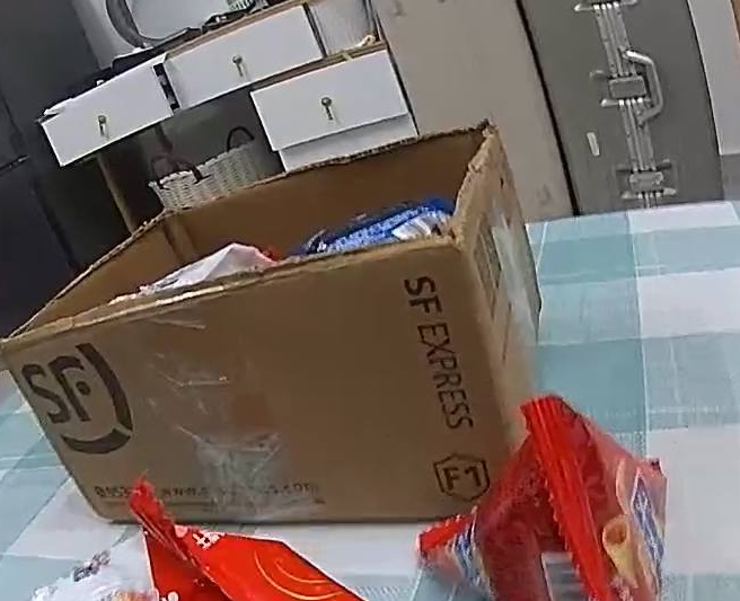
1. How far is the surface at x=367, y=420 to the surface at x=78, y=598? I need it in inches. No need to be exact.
Straight line: 4 in.
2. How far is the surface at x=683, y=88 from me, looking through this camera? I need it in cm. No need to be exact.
138 cm.
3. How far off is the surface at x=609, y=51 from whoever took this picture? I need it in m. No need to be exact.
The camera is 1.39 m from the surface at x=609, y=51.
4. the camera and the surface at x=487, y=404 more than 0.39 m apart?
No
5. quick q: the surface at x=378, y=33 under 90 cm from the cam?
No
